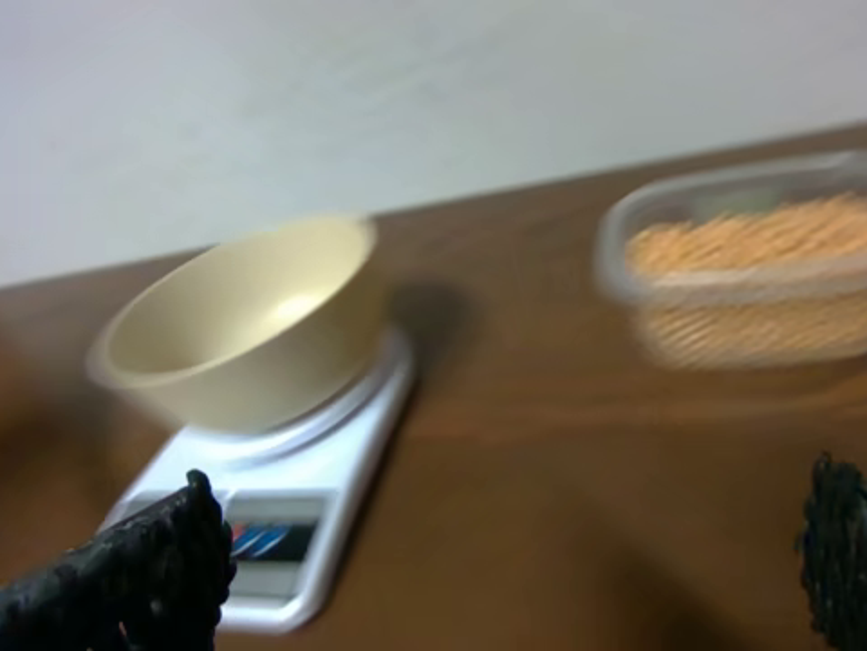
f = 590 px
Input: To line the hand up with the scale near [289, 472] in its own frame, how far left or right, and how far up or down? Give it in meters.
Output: 0.120 to the left, then 0.139 down
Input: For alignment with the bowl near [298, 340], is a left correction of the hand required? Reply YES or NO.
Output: YES
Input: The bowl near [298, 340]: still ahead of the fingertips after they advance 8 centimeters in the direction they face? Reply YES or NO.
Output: YES
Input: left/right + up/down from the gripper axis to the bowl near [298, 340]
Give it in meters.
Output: 0.102 to the left, then 0.056 down
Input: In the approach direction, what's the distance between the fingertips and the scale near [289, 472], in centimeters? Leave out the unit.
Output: 18.7
